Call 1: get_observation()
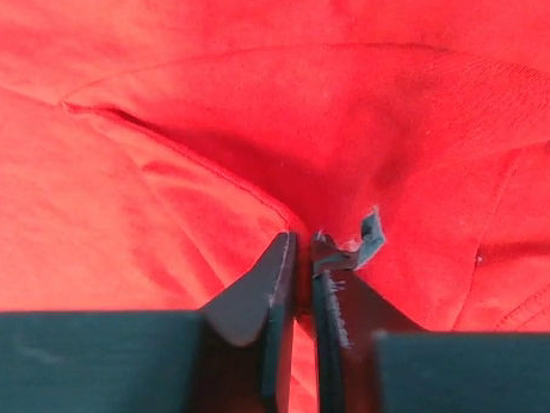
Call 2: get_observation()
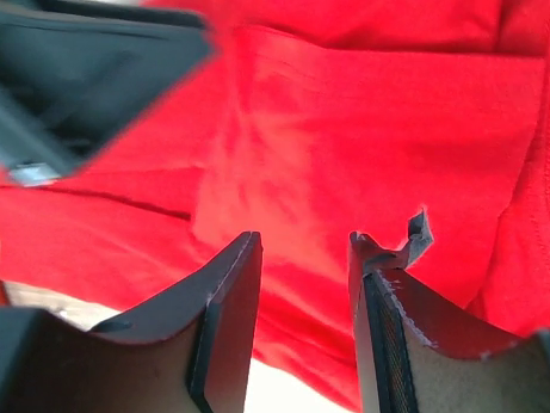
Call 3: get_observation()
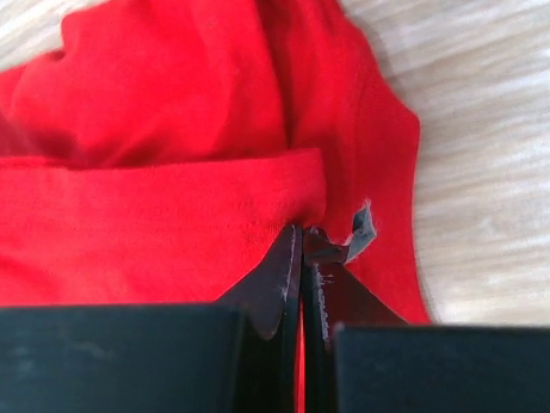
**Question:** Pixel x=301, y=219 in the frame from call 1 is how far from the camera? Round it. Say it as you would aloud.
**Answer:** nineteen centimetres

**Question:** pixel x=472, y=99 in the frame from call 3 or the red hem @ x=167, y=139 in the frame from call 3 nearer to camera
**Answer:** pixel x=472, y=99 in the frame from call 3

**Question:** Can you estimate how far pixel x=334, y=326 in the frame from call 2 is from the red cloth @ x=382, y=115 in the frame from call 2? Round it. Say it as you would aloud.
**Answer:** twelve centimetres

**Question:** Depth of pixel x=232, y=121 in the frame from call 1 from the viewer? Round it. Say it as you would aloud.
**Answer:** nineteen centimetres

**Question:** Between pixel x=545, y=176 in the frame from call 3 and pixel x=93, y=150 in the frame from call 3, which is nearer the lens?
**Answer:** pixel x=545, y=176 in the frame from call 3

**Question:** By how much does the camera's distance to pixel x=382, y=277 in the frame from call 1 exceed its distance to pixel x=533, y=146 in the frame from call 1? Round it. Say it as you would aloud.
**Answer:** three centimetres

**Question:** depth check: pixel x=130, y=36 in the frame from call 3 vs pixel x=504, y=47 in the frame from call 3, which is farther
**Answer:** pixel x=130, y=36 in the frame from call 3

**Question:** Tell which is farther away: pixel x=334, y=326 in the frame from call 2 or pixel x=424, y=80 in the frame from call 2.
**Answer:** pixel x=334, y=326 in the frame from call 2

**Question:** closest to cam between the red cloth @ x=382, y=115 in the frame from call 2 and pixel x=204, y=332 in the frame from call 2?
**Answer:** pixel x=204, y=332 in the frame from call 2

